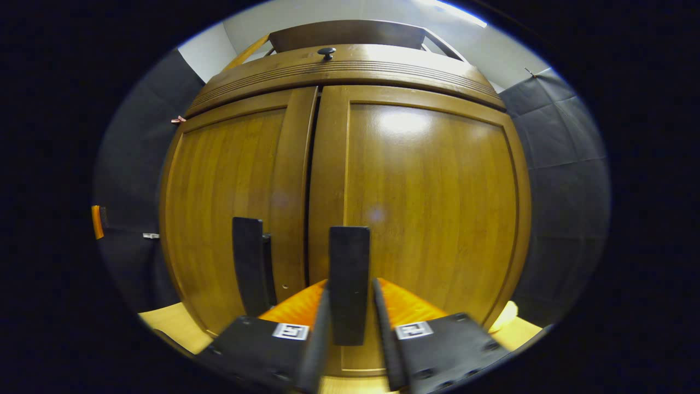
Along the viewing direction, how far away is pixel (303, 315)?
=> 0.078 metres
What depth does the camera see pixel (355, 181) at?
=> 0.155 metres
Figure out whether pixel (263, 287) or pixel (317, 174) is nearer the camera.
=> pixel (263, 287)
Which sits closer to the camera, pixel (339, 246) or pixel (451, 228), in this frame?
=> pixel (339, 246)
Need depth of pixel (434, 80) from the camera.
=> 0.162 metres
